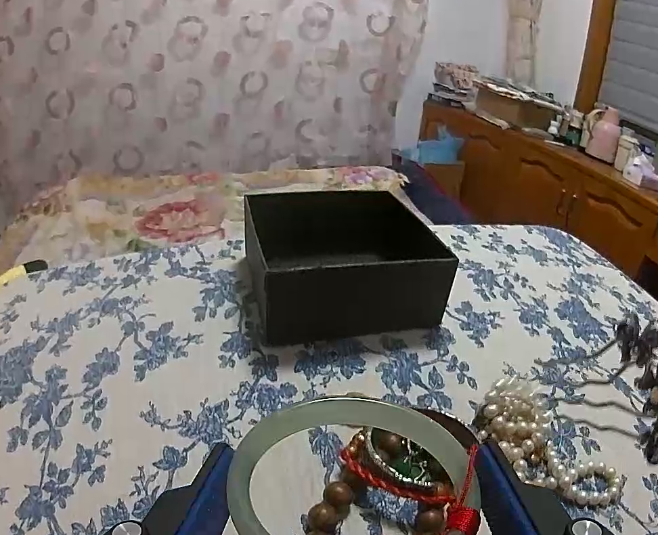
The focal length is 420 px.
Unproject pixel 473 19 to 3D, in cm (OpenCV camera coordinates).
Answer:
(79.7, -150.3, 204.5)

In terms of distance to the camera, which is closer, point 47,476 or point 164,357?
point 47,476

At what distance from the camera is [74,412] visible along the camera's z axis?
201mm

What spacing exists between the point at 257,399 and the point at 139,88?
1.992 m

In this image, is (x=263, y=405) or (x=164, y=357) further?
(x=164, y=357)

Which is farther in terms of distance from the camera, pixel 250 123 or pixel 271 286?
pixel 250 123

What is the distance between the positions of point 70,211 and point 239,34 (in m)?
1.241

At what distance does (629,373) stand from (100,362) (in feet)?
1.289

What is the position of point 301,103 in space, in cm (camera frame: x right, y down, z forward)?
(-15.0, -86.0, 205.3)

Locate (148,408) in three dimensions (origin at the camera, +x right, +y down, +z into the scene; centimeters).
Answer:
(-10.4, 7.6, 21.2)

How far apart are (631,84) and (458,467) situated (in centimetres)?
212.5

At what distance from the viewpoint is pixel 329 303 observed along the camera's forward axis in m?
0.256

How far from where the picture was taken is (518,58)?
186.6 centimetres

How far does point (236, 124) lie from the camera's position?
2003 millimetres

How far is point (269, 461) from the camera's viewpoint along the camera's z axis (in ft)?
0.622

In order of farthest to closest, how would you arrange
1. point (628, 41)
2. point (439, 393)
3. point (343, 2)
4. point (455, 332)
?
1. point (343, 2)
2. point (628, 41)
3. point (455, 332)
4. point (439, 393)

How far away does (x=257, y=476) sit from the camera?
0.181m

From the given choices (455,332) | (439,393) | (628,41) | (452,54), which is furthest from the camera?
(452,54)

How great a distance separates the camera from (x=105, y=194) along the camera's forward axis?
119.6cm

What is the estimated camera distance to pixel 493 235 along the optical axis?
0.454 metres

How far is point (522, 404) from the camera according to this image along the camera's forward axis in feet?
0.704

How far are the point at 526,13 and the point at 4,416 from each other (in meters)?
2.479

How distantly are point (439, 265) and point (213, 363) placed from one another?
157 mm
